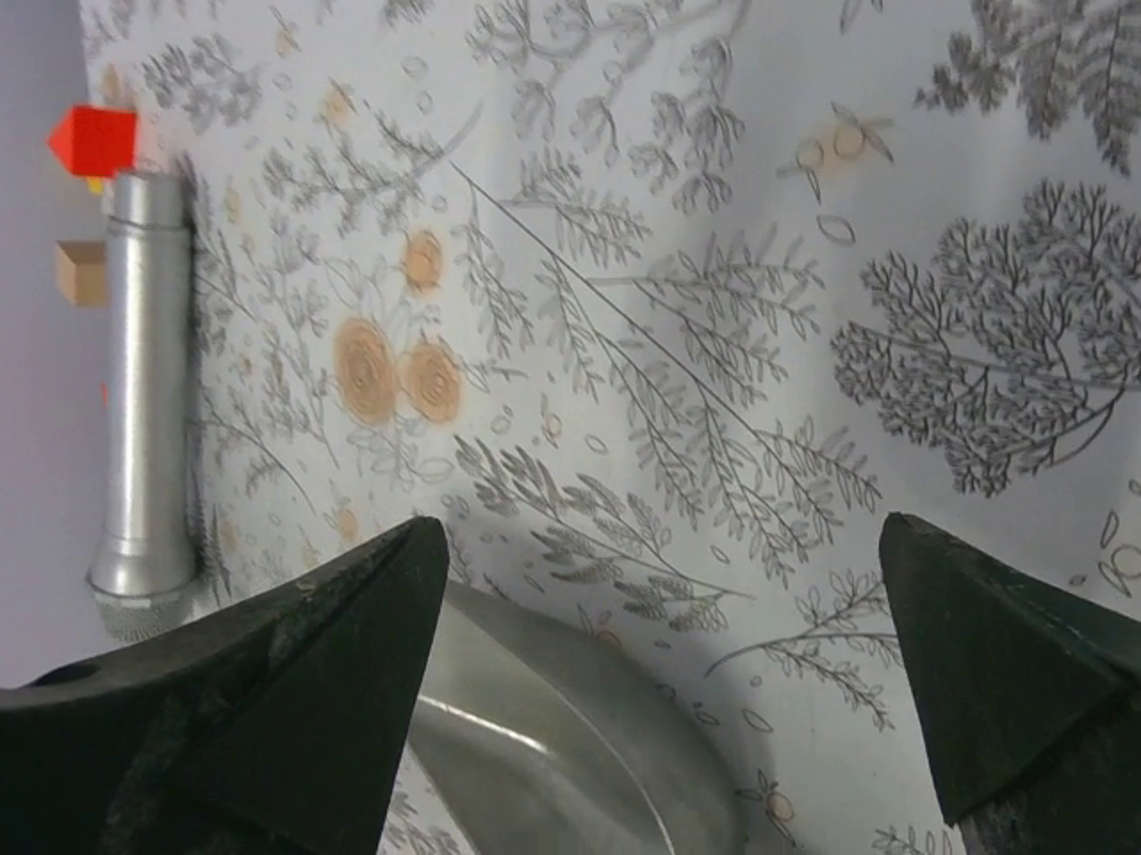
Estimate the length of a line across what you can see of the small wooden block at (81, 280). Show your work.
True span ~ 3.5 cm
Endpoints: (81, 241), (81, 307)
Span in pixels = 307 - 241 = 66 px
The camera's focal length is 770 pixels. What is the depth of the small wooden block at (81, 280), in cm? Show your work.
Distance from the camera = focal length * true span / span in pixels = 770 * 3.5 / 66 = 40.8 cm
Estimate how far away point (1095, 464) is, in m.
0.140
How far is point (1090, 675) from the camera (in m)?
0.076
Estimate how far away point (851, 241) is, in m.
0.160
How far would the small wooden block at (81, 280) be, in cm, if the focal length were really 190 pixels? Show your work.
Distance from the camera = focal length * true span / span in pixels = 190 * 3.5 / 66 = 10.1 cm
